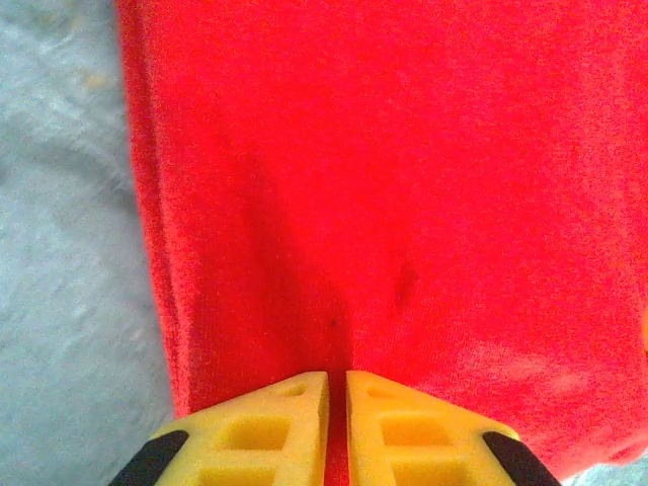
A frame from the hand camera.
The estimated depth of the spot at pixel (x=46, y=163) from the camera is 65 mm.
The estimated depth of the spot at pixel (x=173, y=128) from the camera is 71 mm.
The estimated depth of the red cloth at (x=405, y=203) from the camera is 90 mm.
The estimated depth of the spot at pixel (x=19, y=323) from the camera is 66 mm.
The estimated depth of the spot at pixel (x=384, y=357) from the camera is 91 mm.
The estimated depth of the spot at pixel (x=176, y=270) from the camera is 74 mm.
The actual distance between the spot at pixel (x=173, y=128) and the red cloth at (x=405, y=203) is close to 51 mm.
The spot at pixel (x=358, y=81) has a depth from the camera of 84 mm.
